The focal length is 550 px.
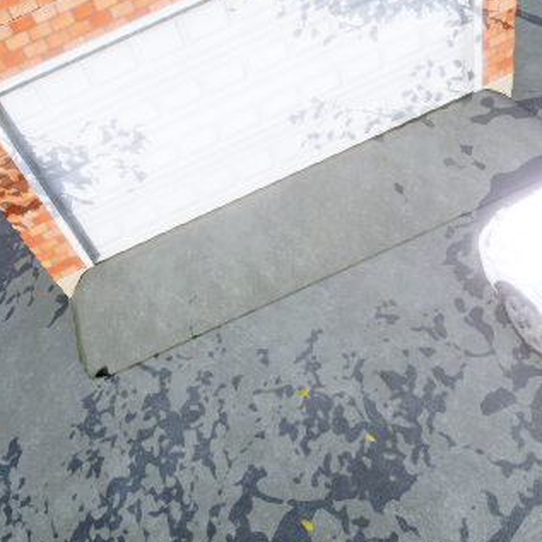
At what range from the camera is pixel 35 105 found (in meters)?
4.82

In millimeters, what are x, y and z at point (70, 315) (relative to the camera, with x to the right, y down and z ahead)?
(-2407, 525, 6443)

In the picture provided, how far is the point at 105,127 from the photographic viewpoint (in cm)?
529

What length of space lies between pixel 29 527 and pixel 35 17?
451 centimetres

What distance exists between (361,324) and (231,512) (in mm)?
2016

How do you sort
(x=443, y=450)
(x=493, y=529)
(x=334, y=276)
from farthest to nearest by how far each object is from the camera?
(x=334, y=276), (x=443, y=450), (x=493, y=529)

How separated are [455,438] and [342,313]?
1.40 meters

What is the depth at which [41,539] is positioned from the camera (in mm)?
4991

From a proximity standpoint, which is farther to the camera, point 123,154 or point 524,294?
point 123,154

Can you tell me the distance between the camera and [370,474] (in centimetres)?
486

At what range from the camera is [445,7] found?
19.5 ft

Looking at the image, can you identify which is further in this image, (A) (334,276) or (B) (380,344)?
(A) (334,276)

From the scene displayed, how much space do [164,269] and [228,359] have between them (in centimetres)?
128

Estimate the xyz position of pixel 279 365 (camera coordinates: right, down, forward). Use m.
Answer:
(0.03, 0.84, 5.55)

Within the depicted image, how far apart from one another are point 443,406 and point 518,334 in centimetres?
89

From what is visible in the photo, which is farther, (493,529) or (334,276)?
(334,276)

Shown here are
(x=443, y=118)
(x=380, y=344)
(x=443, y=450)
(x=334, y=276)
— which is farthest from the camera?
(x=443, y=118)

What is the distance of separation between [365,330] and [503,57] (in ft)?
12.1

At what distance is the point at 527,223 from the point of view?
4.93 meters

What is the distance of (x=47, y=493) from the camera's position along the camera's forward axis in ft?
17.1

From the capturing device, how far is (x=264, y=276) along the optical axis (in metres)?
6.10

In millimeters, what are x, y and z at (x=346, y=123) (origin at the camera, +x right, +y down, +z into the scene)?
(866, -1764, 6529)

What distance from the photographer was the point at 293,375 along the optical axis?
17.9 feet
